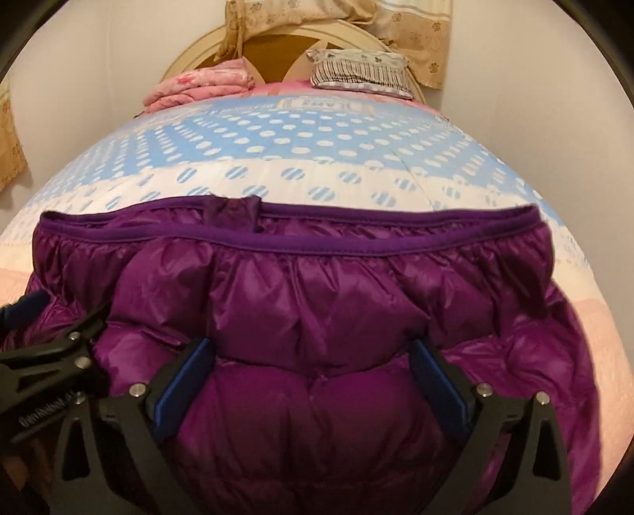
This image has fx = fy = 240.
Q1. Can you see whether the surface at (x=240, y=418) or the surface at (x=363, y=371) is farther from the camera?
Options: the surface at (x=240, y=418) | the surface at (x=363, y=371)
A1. the surface at (x=363, y=371)

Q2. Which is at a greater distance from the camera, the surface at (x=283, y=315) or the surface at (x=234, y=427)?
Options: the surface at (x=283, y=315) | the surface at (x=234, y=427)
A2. the surface at (x=283, y=315)

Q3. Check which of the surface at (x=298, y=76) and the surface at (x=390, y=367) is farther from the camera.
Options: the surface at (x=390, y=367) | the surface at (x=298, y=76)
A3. the surface at (x=298, y=76)

